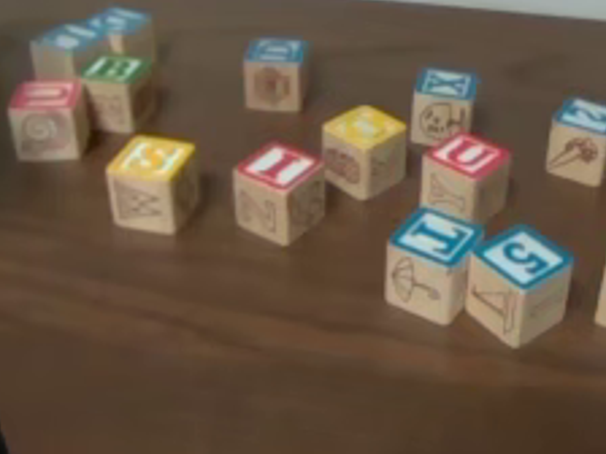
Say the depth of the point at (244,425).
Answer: 31.8 cm.
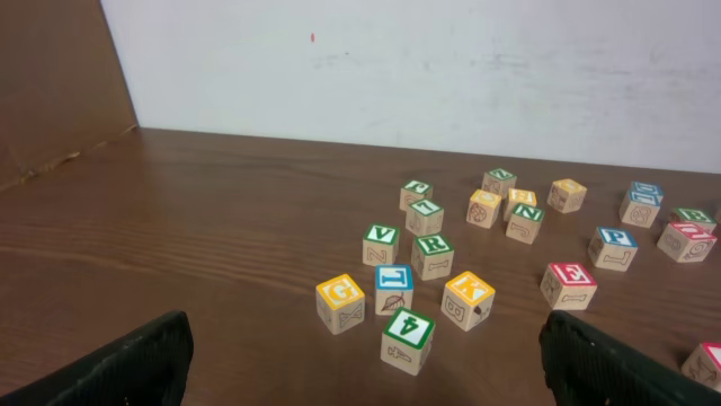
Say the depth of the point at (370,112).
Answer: 60.5 cm.
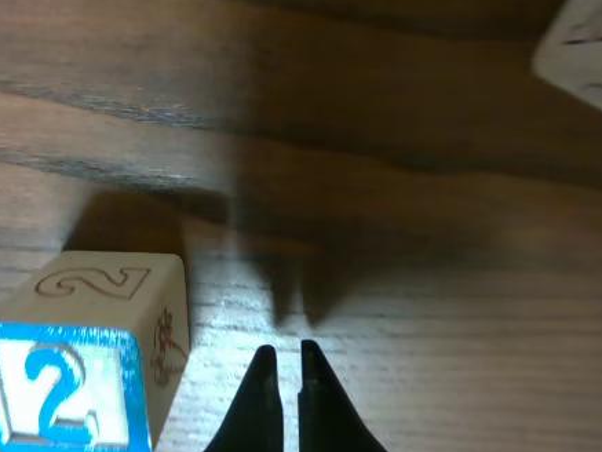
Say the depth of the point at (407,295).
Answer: 10.4 cm.
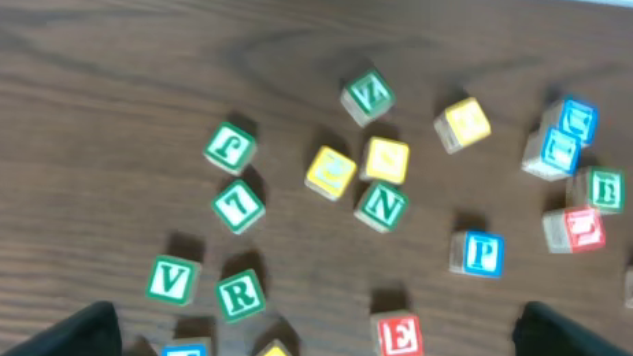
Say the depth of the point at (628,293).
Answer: 37.6 cm.
